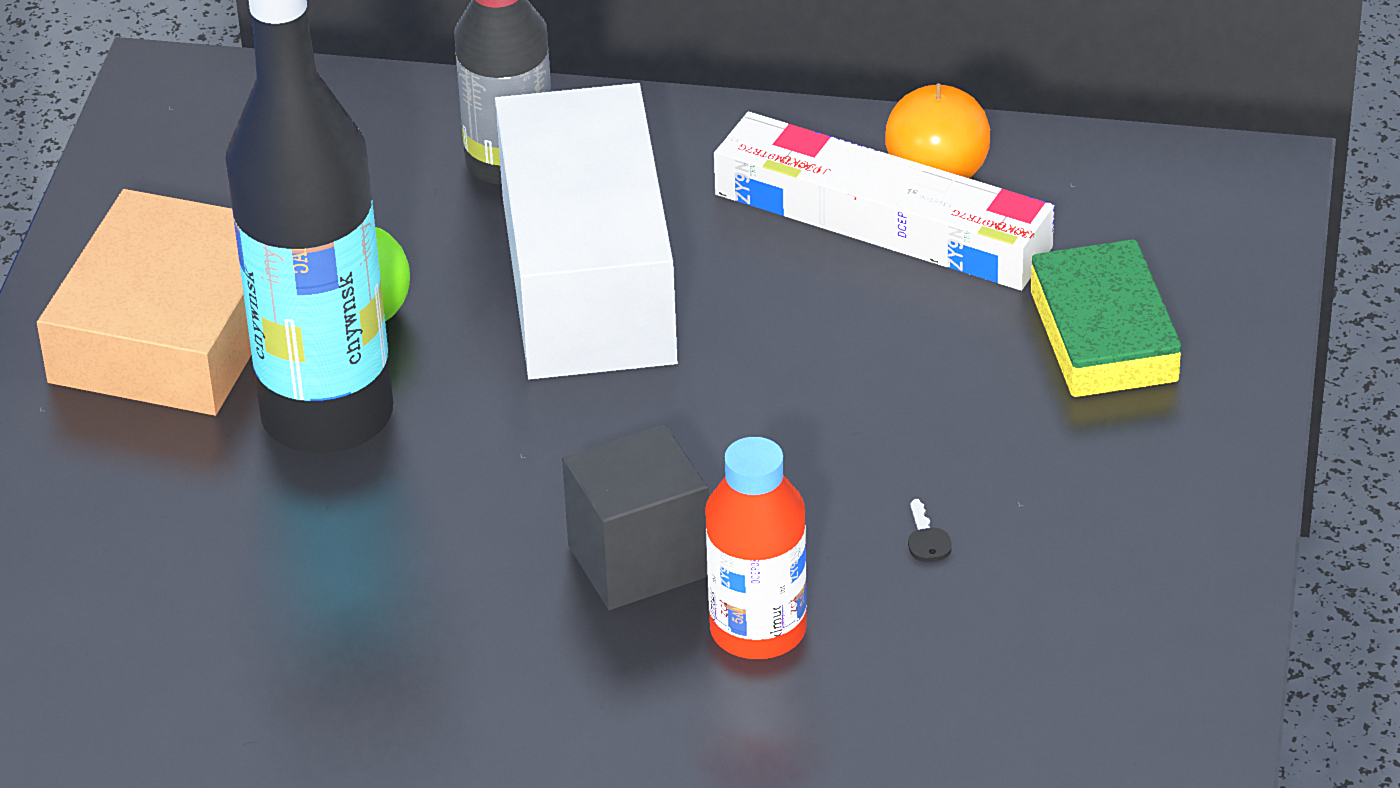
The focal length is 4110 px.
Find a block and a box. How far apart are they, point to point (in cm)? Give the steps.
Block: pixel (636, 516), depth ≈ 217.3 cm
Box: pixel (883, 199), depth ≈ 240.9 cm
Offset across the image ≈ 22.8 cm
Depth offset = 240.9 − 217.3 = 23.6 cm
Total distance = √(offset across the image² + depth offset²) = √(22.8² + 23.6²) = 32.8 cm
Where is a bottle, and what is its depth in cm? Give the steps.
Pixel: (307, 247)
Edge pixels: (235, 232), (373, 217)
Span in the image = √((373 − 235)² + (232 − 217)²) = 139 px
True span ≈ 7.5 cm
Depth = focal length × true span / span in the image = 4110 × 7.5 / 139 = 221.8 cm
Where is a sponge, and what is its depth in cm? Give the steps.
Pixel: (1105, 318)
Edge pixels: (1050, 339), (1160, 296)
Span in the image = √((1160 − 1050)² + (339 − 296)²) = 118 px
True span ≈ 6.9 cm
Depth = focal length × true span / span in the image = 4110 × 6.9 / 118 = 240.3 cm
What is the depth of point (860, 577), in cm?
222.4
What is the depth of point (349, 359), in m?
2.27
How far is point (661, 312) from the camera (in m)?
2.33
